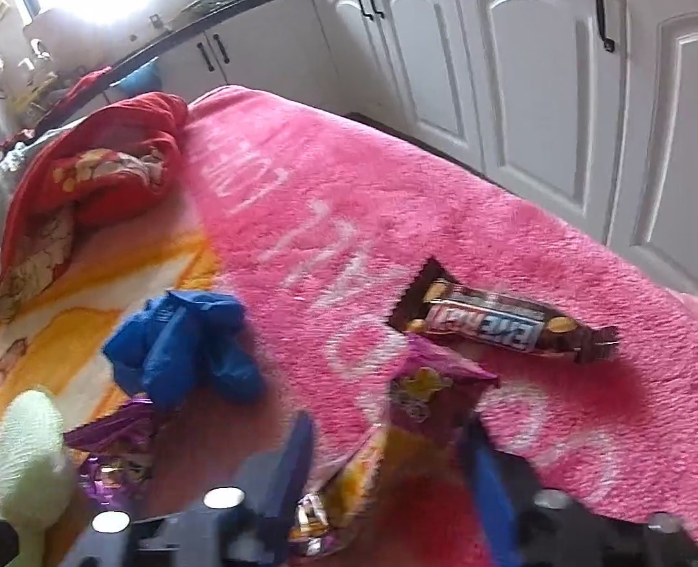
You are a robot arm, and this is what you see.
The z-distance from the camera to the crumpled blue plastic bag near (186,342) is 6 inches.
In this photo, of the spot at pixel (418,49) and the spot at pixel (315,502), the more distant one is the spot at pixel (418,49).
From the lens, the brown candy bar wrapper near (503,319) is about 5 inches away.
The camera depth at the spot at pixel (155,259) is 10 inches.
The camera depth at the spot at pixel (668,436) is 3 inches.
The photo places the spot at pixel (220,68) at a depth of 50 inches.
